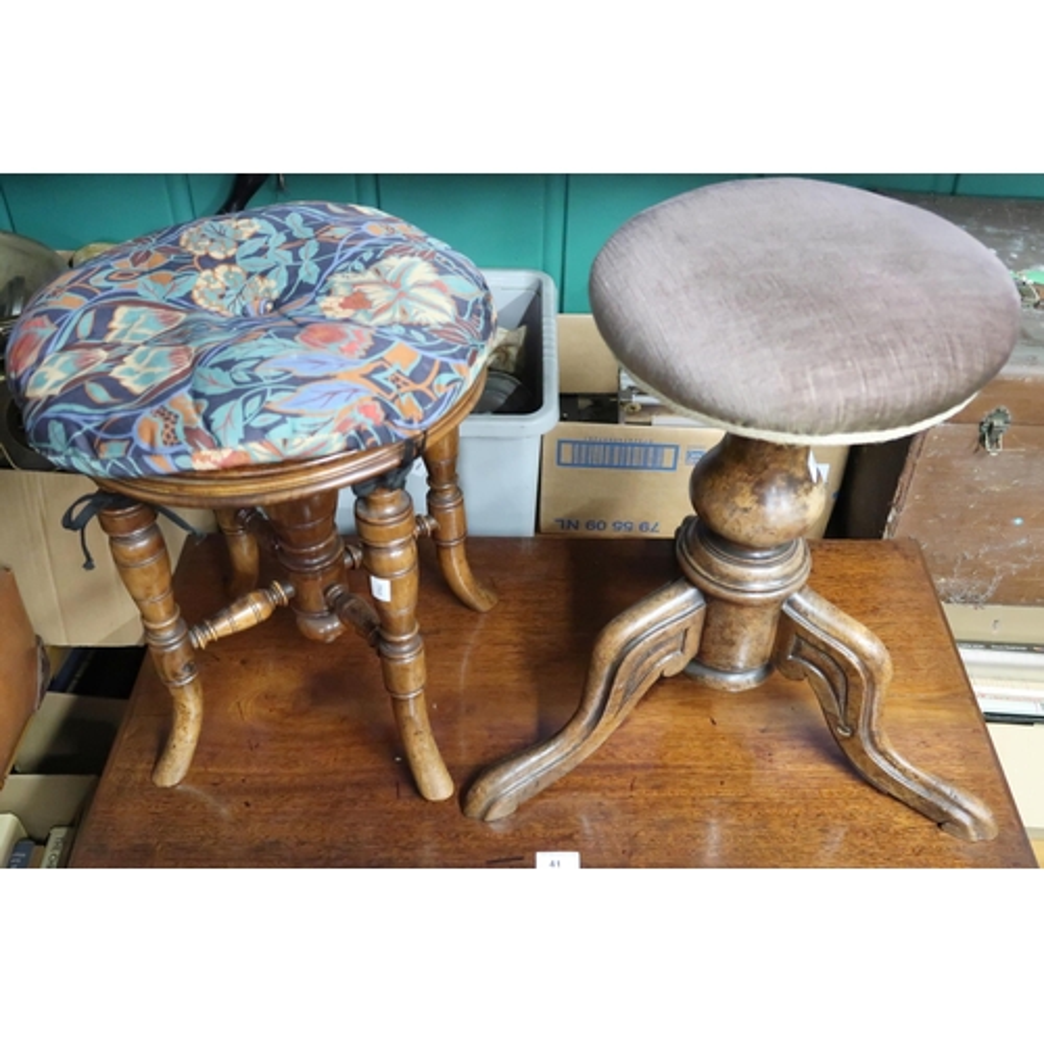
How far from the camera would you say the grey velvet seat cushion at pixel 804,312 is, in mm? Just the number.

1151

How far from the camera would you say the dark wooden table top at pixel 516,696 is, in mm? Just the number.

1545

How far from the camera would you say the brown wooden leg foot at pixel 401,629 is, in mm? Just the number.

1342

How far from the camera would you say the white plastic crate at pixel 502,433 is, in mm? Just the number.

1623

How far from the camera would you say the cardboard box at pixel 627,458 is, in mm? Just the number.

1717

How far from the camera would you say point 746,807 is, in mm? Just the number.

1454

